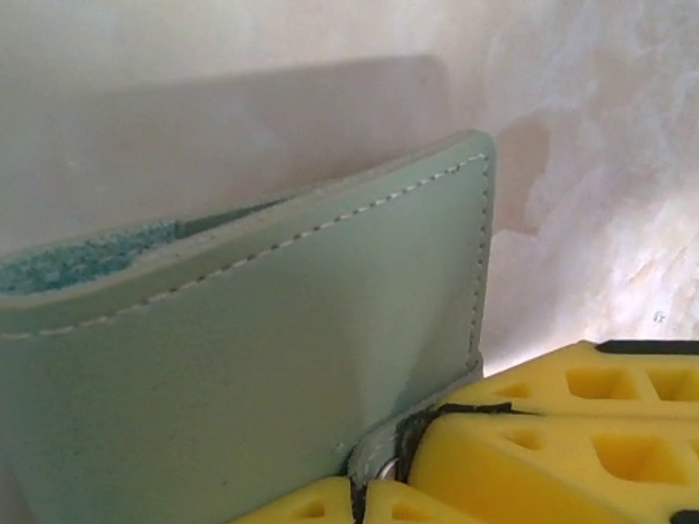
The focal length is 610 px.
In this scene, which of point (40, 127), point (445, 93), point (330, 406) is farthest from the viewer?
point (445, 93)

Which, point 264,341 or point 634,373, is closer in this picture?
point 264,341

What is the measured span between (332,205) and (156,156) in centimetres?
2.1

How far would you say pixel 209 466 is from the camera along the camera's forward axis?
71 millimetres

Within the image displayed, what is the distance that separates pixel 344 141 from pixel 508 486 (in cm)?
5.4

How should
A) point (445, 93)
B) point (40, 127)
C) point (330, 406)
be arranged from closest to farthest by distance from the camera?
point (40, 127) < point (330, 406) < point (445, 93)

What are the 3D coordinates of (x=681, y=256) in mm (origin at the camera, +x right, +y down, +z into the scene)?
(133, -2, 242)

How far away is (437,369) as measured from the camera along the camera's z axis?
10.0 cm

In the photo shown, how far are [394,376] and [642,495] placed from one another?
3.7 cm

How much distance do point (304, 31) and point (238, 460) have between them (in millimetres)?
55

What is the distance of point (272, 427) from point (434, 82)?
0.199 feet

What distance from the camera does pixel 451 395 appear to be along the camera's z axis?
0.100 metres

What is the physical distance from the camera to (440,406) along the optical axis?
97 millimetres

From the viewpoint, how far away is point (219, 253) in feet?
0.209

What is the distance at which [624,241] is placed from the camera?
0.617ft

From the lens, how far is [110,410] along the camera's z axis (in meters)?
0.060

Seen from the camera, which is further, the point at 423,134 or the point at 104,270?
the point at 423,134

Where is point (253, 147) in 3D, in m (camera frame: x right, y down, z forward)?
(-0.012, -0.015, 0.079)

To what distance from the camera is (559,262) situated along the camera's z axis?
159 mm

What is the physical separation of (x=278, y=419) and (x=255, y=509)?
0.013 meters

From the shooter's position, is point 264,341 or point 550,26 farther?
point 550,26

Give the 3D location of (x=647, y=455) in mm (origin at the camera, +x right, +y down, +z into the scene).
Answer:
(43, 28, 85)

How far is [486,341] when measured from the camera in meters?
0.143
